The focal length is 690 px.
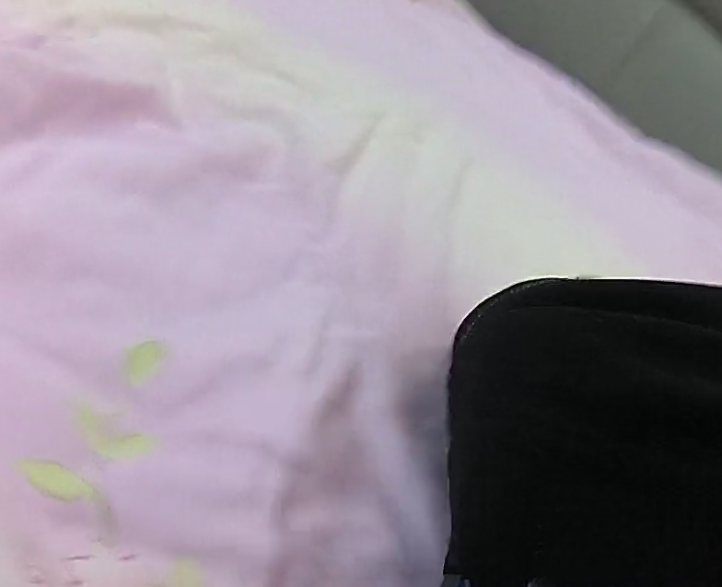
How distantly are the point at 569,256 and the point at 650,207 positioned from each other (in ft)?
0.992

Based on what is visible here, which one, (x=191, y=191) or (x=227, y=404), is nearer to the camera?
(x=227, y=404)

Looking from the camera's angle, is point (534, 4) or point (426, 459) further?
point (534, 4)

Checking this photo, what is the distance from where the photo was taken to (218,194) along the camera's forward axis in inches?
13.71

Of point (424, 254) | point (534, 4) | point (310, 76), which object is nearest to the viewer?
point (424, 254)

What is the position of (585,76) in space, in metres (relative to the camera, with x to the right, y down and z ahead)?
(0.348, -0.368, 1.060)

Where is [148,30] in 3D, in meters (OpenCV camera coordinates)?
(-0.146, -0.177, 0.423)

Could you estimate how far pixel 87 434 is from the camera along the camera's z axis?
0.718ft

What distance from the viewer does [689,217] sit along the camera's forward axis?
33.03 inches

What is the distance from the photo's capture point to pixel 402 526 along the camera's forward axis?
26.7cm

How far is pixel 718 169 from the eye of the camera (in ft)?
3.626

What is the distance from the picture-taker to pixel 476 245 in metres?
0.466

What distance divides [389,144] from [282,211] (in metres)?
0.146

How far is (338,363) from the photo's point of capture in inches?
12.31

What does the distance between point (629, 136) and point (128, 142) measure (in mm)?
722

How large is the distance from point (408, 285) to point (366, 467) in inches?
5.32

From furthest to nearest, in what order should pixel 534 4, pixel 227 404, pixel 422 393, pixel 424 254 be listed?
1. pixel 534 4
2. pixel 424 254
3. pixel 422 393
4. pixel 227 404

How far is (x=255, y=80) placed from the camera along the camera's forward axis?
44.8cm

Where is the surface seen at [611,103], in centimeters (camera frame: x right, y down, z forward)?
(39.8, -32.9, 107.0)

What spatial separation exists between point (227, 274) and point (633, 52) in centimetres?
98.3

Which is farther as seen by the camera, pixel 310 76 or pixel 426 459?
pixel 310 76

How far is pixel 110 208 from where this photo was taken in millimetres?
299

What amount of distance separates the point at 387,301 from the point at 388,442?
93 mm
